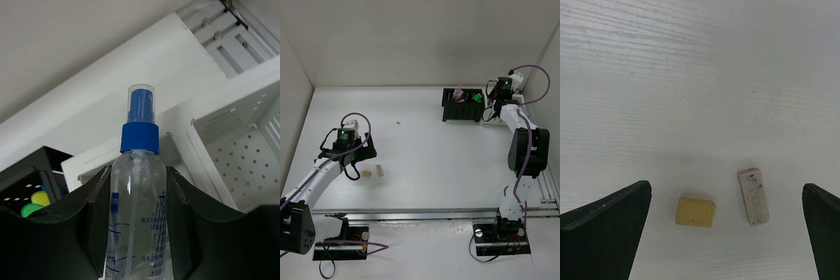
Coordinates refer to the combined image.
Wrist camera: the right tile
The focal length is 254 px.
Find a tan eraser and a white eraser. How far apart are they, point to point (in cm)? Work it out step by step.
Tan eraser: pixel (695, 213), depth: about 22.3 cm
White eraser: pixel (753, 197), depth: about 23.6 cm
Offset across the image: about 5.3 cm
Depth offset = 23.6 - 22.3 = 1.3 cm
Distance = sqrt(offset across the image^2 + depth offset^2) = sqrt(5.3^2 + 1.3^2) = 5.5 cm
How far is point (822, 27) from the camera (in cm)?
23.3
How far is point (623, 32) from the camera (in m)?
0.195
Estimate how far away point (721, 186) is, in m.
0.237
